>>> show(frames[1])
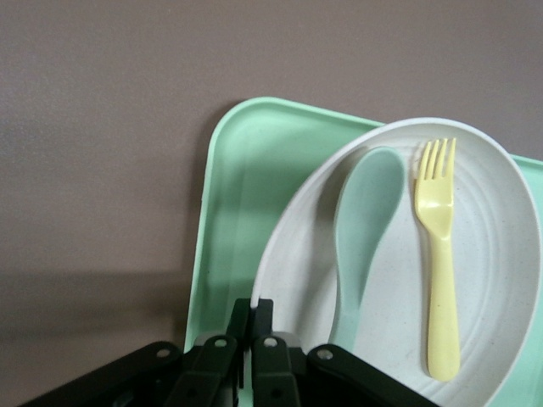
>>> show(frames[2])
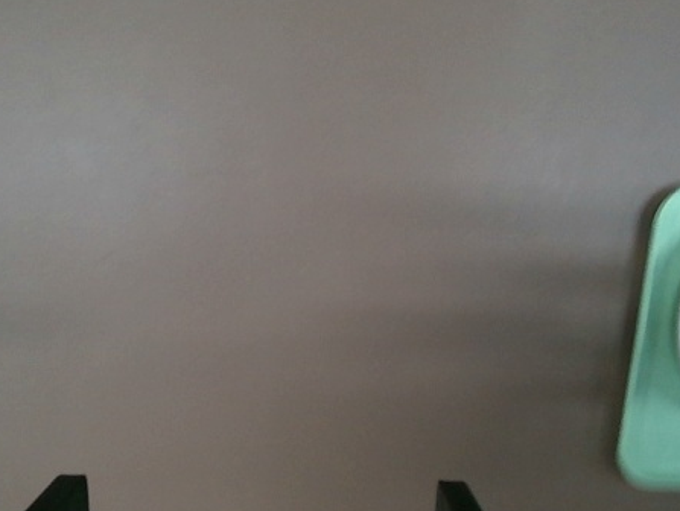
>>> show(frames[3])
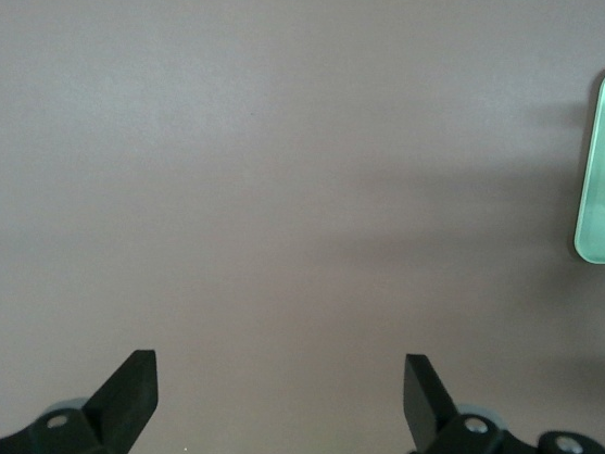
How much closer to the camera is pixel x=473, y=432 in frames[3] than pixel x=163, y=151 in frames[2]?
14.2 inches

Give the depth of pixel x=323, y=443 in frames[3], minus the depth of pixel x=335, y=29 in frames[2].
6.9 inches

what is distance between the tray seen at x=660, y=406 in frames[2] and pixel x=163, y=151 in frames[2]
roughly 18.7 inches

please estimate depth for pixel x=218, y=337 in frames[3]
roughly 23.8 inches

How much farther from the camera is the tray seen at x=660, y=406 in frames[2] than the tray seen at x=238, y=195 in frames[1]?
13.3 inches

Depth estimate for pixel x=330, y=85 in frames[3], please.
roughly 20.9 inches

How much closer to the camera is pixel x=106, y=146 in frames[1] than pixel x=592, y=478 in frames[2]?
14.6 inches

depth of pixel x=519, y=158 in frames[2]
roughly 19.4 inches

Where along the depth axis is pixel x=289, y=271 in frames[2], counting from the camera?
roughly 19.1 inches

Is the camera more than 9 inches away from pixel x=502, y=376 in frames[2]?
yes

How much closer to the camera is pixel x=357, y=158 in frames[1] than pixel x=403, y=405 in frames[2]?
13.6 inches

